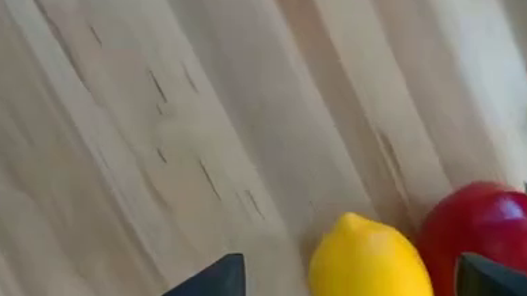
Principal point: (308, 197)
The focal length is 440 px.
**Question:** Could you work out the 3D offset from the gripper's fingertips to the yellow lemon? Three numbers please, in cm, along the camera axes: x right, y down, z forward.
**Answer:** (1.2, 1.7, 7.2)

